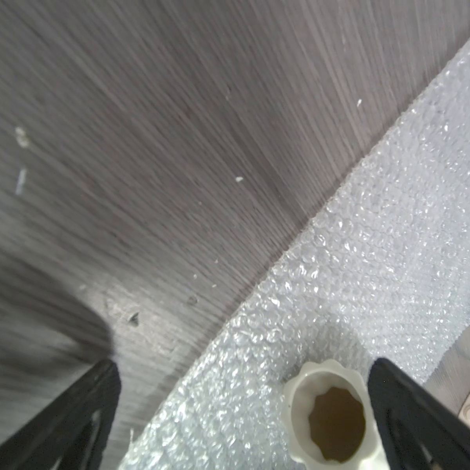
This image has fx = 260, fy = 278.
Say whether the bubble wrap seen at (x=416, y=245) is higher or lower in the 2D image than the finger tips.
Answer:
higher
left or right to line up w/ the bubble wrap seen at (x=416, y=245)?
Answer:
right
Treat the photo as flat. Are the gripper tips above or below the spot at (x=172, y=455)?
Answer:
above
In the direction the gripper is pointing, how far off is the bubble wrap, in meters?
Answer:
0.104m
